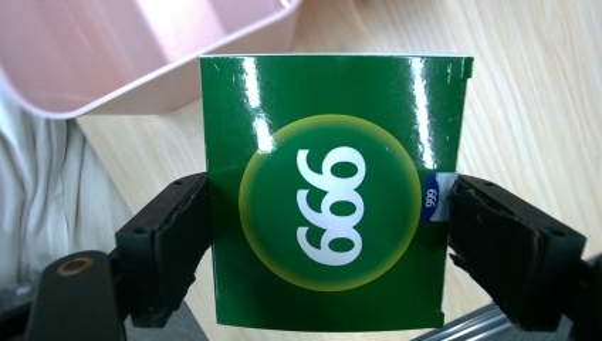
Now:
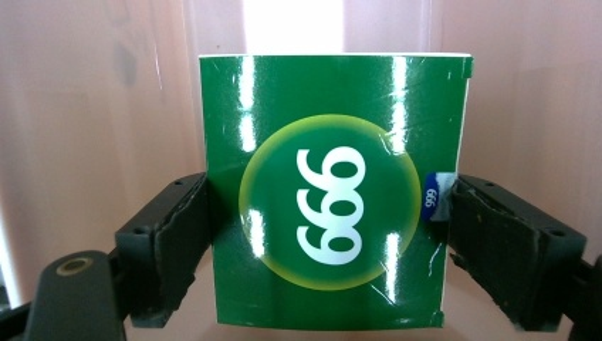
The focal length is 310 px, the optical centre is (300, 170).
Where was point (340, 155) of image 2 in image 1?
moved
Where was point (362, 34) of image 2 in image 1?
out of view
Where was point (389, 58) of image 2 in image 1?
moved
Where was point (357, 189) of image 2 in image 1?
moved
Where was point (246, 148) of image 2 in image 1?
moved
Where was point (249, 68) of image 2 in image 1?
moved
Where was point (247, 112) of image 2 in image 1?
moved
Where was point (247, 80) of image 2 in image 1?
moved
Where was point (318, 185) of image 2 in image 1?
moved
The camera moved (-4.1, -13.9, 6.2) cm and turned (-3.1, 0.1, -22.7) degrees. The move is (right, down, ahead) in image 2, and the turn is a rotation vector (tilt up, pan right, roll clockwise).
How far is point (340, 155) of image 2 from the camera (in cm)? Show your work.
In image 1: it moved, so can't triangulate
Depth ≈ 8.6 cm
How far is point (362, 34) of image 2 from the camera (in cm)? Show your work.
In image 1: out of view, so can't triangulate
Depth ≈ 17.9 cm
